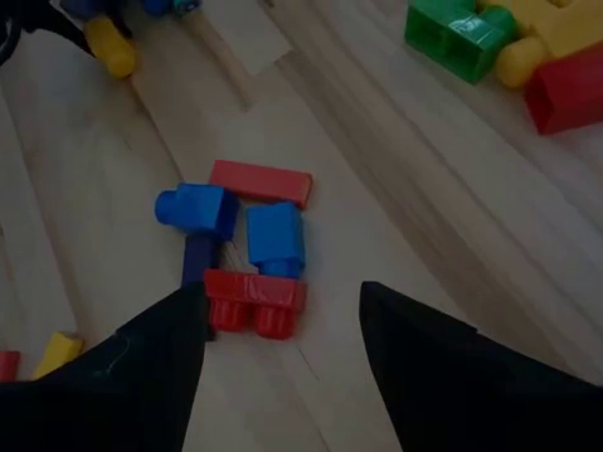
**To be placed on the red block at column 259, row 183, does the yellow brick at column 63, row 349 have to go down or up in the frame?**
up

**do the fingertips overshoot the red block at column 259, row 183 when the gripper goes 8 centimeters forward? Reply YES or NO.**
NO

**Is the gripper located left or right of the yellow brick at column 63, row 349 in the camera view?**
right

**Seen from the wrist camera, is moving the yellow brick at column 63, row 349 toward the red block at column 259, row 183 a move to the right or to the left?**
right

